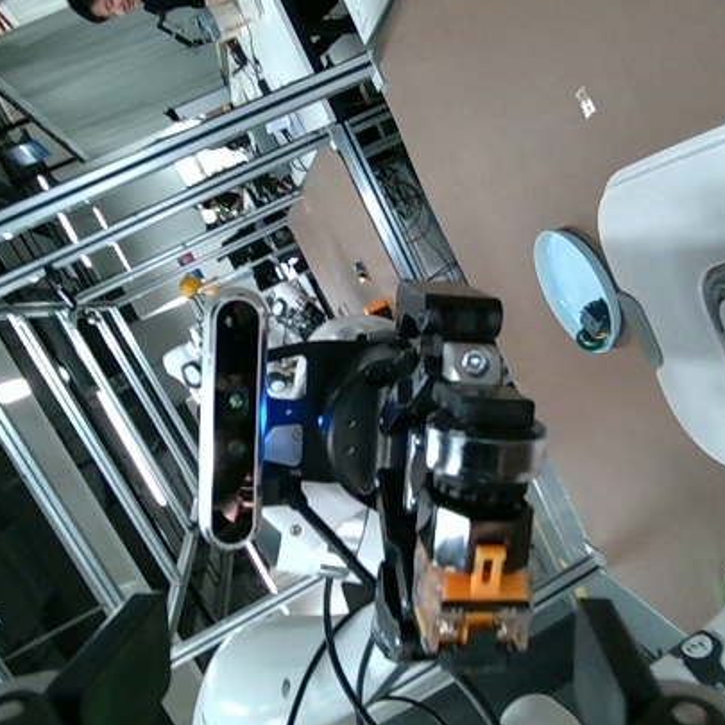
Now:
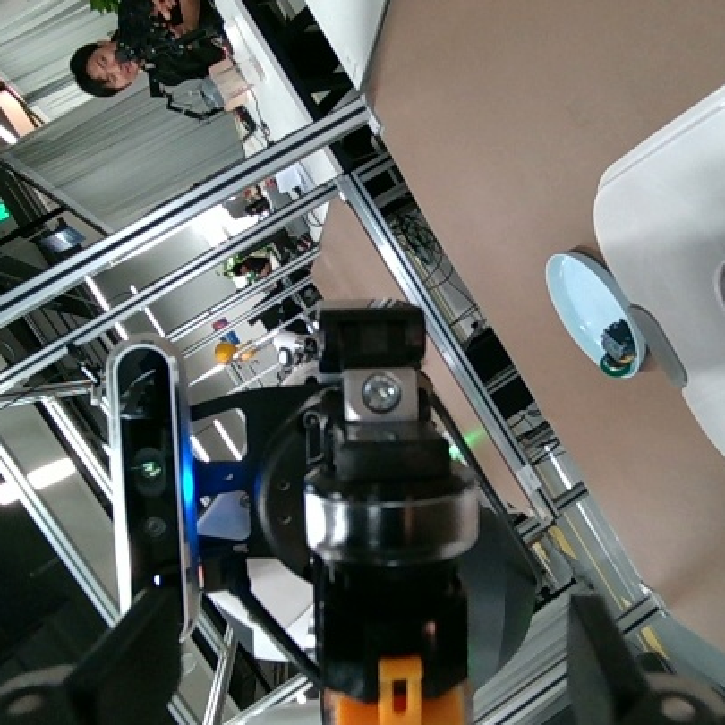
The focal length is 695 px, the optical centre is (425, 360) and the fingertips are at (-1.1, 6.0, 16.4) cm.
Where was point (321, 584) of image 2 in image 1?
[423, 495]
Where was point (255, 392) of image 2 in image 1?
[316, 344]
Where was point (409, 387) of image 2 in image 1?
[495, 360]
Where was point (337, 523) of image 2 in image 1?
[451, 451]
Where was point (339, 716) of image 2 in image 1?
[443, 583]
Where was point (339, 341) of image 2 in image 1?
[439, 319]
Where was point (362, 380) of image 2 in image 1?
[461, 351]
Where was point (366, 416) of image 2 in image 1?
[464, 378]
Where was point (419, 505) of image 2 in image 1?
[510, 444]
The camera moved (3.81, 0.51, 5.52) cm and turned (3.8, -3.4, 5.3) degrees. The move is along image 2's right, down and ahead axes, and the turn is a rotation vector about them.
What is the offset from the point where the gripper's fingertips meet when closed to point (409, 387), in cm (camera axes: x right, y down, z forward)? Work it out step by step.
Match in image 1: (495, 360)
Lens distortion: small
With the camera's turn undone = (495, 360) rotated by (-3.8, 3.4, -5.3) degrees = (539, 398)
Parallax in x = 539 − 409 = 130 px
Pixels from centre = 539 − 425 = 114 px
Depth = (focal length × move right − pixels from centre × move ahead) ÷ parallax = (695 × 3.81 − 114 × 5.52) ÷ 130 = (2647.95 − 629.28) ÷ 130 = 2018.67 ÷ 130 = 15.5 cm
Right of the camera = (x − centre x) × depth ÷ focal length = (409 − 425) × 15.5 ÷ 695 = -0.4 cm
Down from the camera = (y − centre y) × depth ÷ focal length = (387 − 360) × 15.5 ÷ 695 = 0.6 cm
Offset = (right, down, depth) − fingertips = (-0.4, 0.6, 15.5) − (-1.1, 6.0, 16.4) = (0.7, -5.4, -0.9) cm
Between the fingers? no
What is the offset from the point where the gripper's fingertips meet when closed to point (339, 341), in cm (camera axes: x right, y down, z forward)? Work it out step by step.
Match in image 1: (439, 319)
Lens distortion: small
With the camera's turn undone = (439, 319) rotated by (-3.8, 3.4, -5.3) degrees = (479, 362)
Parallax in x = 479 − 339 = 140 px
Pixels from centre = 479 − 425 = 54 px
Depth = (focal length × move right − pixels from centre × move ahead) ÷ parallax = (695 × 3.81 − 54 × 5.52) ÷ 140 = (2647.95 − 298.08) ÷ 140 = 2349.87 ÷ 140 = 16.8 cm
Right of the camera = (x − centre x) × depth ÷ focal length = (339 − 425) × 16.8 ÷ 695 = -2.1 cm
Down from the camera = (y − centre y) × depth ÷ focal length = (341 − 360) × 16.8 ÷ 695 = -0.5 cm
Offset = (right, down, depth) − fingertips = (-2.1, -0.5, 16.8) − (-1.1, 6.0, 16.4) = (-1.0, -6.5, 0.4) cm
Between the fingers? no
